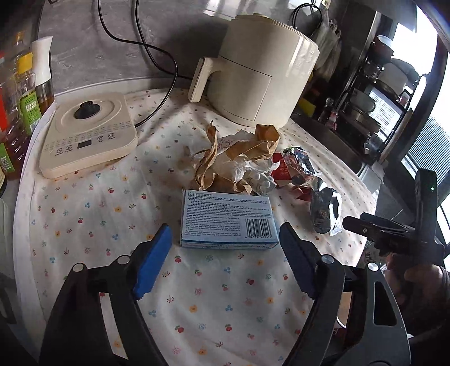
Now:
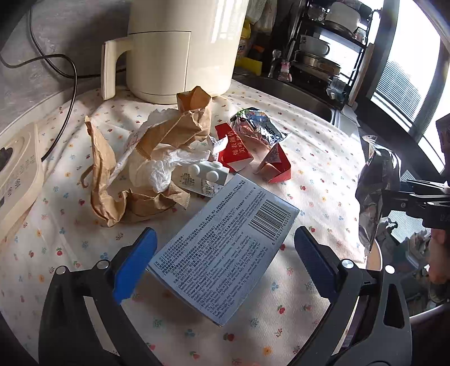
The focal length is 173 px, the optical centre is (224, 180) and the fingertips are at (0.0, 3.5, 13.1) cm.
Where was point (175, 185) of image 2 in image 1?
[244, 180]
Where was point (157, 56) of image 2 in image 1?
[242, 86]
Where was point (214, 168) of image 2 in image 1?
[268, 179]
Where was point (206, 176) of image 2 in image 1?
[262, 182]
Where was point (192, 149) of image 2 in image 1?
[258, 163]
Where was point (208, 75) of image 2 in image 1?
[274, 111]
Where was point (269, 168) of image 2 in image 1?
[299, 191]
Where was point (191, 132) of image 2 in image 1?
[262, 152]
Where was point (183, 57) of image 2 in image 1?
[261, 94]
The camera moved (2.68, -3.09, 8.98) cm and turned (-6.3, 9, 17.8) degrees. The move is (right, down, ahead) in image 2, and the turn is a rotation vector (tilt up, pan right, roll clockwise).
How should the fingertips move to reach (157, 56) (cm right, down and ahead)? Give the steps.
In image 1: (242, 86)
Lens distortion: too large to triangulate
Depth ~ 19.6 cm
Right of the camera ~ -10.0 cm
Down from the camera ~ -18.4 cm
Offset = (right, down, depth) - fingertips = (-10.0, -18.4, 19.6) - (0.0, 3.5, 13.1) = (-10.0, -21.9, 6.5) cm
Would the fingertips close on that exact spot? no
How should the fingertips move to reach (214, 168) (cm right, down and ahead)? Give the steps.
In image 1: (268, 179)
Lens distortion: too large to triangulate
Depth ~ 15.2 cm
Right of the camera = (x - centre x) * depth / focal length = (214 - 224) * 15.2 / 173 = -0.9 cm
Down from the camera = (y - centre y) * depth / focal length = (168 - 180) * 15.2 / 173 = -1.1 cm
Offset = (right, down, depth) - fingertips = (-0.9, -1.1, 15.2) - (0.0, 3.5, 13.1) = (-0.9, -4.6, 2.1) cm
Would the fingertips close on that exact spot? no
